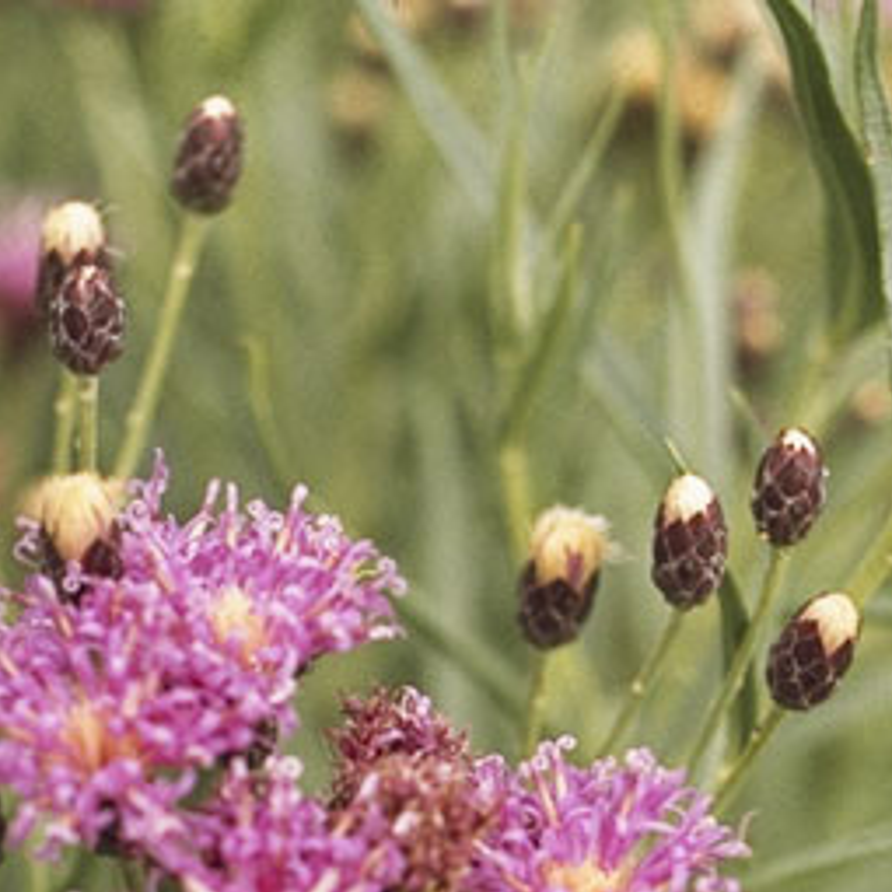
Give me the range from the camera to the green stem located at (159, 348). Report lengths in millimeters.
The camera is 245mm from the green stem located at (159, 348).
